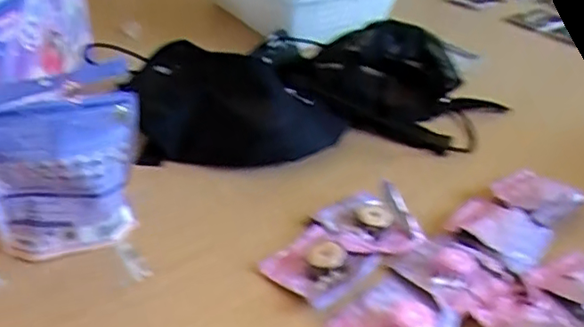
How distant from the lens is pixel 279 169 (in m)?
0.638

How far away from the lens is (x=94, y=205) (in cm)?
50.3

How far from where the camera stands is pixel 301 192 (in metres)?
0.617

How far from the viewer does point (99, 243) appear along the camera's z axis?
52.1 cm

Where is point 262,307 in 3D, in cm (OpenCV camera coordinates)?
(-2.5, 12.2, 47.7)

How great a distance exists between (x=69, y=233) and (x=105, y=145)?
8.8 cm

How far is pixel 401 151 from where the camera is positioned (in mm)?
678

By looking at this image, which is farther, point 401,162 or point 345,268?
point 401,162

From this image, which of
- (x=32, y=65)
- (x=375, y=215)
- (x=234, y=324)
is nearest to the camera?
(x=234, y=324)

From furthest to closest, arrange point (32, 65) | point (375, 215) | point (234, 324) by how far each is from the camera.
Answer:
point (32, 65) > point (375, 215) > point (234, 324)

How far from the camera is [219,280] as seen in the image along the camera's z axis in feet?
1.653

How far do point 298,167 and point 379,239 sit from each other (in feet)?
0.474

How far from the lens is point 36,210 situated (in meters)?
0.501

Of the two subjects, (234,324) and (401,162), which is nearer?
(234,324)

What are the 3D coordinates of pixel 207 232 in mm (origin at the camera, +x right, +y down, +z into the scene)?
(-85, 69, 568)

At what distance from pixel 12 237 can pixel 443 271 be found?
0.389m

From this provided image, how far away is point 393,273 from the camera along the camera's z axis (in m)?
0.498

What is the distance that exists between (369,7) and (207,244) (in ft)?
1.600

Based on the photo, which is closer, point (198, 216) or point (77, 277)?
point (77, 277)

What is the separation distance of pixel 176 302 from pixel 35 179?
0.159 m

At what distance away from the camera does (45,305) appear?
47.1cm

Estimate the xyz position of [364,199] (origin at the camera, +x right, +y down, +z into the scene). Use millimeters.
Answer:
(74, 37, 573)

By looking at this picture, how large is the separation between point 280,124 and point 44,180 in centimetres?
24.6
